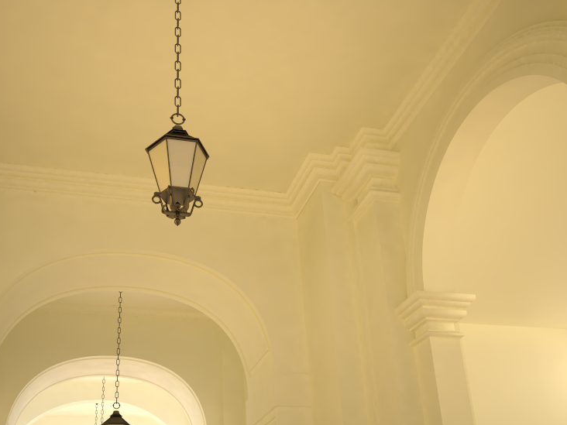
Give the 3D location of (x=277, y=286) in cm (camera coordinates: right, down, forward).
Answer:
(-8, 101, 916)

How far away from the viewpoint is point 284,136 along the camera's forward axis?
856 cm

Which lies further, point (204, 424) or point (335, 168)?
point (204, 424)

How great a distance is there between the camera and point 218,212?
31.1 ft

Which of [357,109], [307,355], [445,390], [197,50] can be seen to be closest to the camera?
[445,390]

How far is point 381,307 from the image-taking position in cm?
757

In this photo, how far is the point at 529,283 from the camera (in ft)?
44.0

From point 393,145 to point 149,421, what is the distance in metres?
15.5

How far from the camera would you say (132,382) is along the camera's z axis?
17490 millimetres

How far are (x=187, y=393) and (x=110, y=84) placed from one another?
732cm

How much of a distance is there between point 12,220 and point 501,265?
27.9 feet

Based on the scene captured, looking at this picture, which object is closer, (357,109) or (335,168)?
(357,109)

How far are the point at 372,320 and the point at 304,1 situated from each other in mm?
3480

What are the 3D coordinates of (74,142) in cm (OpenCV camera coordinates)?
(-255, -84, 839)

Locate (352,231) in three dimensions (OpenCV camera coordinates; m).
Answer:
(0.86, 0.25, 8.52)

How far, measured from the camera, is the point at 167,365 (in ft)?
41.8

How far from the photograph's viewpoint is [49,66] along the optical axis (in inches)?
285

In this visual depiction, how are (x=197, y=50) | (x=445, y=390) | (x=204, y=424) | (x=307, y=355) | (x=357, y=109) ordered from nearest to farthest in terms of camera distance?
(x=445, y=390)
(x=197, y=50)
(x=357, y=109)
(x=307, y=355)
(x=204, y=424)

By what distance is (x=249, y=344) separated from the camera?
9471mm

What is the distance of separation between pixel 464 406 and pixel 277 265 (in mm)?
3479

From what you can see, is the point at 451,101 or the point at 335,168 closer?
the point at 451,101

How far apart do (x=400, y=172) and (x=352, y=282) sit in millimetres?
1448

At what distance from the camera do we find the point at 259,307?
8.92m
